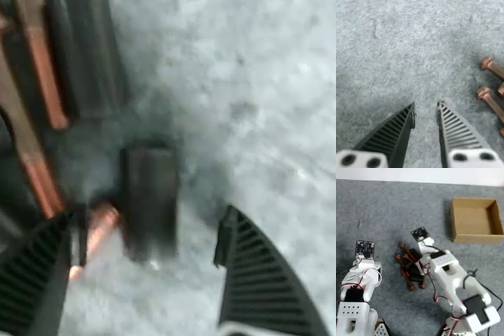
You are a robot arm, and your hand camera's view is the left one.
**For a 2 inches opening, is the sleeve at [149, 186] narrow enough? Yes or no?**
yes

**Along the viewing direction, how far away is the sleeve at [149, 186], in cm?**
11.4 centimeters

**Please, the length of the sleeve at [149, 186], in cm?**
3.6 centimeters

